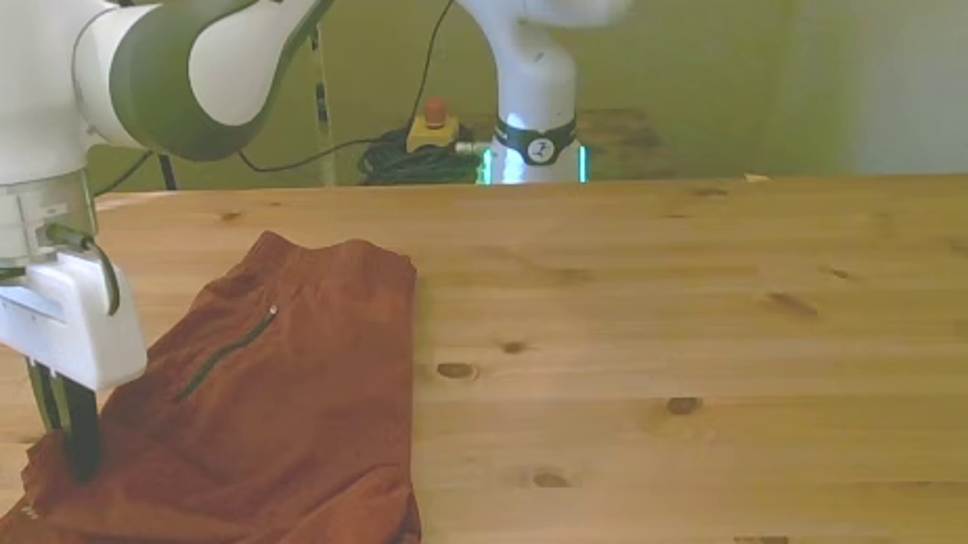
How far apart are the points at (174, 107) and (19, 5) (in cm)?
11.0
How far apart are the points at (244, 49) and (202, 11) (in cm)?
3.2
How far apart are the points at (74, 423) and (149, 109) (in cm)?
23.1
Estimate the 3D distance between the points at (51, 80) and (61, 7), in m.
0.054
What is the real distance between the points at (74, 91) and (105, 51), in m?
0.042
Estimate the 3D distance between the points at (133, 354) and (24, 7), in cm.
21.6
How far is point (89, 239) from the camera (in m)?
0.479
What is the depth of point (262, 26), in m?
0.515
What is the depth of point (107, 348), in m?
0.486
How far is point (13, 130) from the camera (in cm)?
48.6
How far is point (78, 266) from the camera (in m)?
0.486
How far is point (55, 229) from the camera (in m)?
0.505
